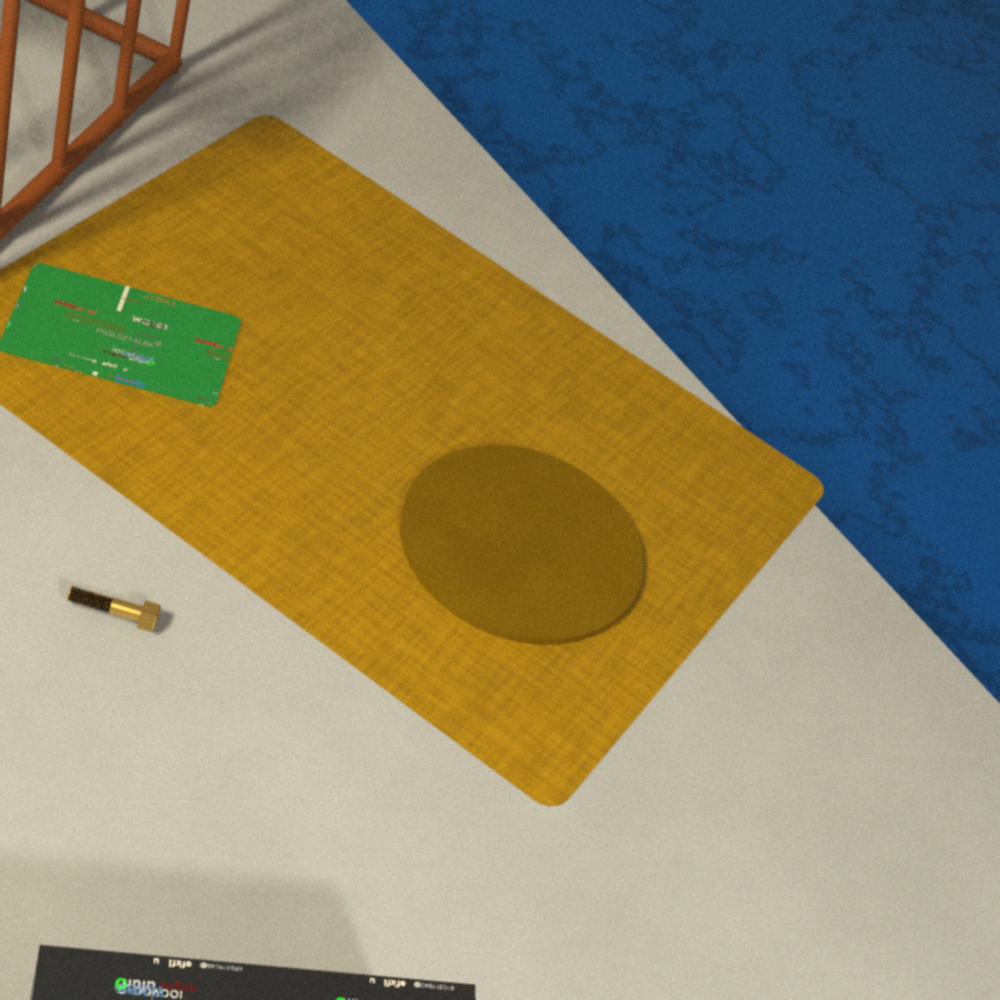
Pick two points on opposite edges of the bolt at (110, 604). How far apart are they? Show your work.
True span ~ 3.2 cm
Endpoints: (69, 592), (157, 619)
Span in the image = sqrt((157 - 69)**2 + (619 - 592)**2) = 92 px
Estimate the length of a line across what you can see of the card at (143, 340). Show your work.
True span ~ 8.6 cm
Endpoints: (15, 305), (228, 363)
Span in the image = sqrt((228 - 15)**2 + (363 - 305)**2) = 221 px
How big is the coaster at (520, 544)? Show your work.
True span ~ 9.6 cm
Endpoints: (406, 495), (636, 594)
Span in the image = sqrt((636 - 406)**2 + (594 - 495)**2) = 250 px
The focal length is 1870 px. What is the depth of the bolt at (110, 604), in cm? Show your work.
Distance from the camera = focal length * true span / span in the image = 1870 * 3.2 / 92 = 65.0 cm
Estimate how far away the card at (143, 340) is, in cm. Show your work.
Distance from the camera = focal length * true span / span in the image = 1870 * 8.6 / 221 = 72.8 cm
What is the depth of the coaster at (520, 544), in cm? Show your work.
Distance from the camera = focal length * true span / span in the image = 1870 * 9.6 / 250 = 71.8 cm
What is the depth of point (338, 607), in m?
0.682
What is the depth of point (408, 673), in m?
0.670
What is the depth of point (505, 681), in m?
0.679
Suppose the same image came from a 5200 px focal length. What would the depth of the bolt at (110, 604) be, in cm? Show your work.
Distance from the camera = focal length * true span / span in the image = 5200 * 3.2 / 92 = 180.9 cm
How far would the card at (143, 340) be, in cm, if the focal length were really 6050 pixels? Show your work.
Distance from the camera = focal length * true span / span in the image = 6050 * 8.6 / 221 = 235.4 cm
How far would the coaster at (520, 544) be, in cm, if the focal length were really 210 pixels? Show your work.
Distance from the camera = focal length * true span / span in the image = 210 * 9.6 / 250 = 8.1 cm
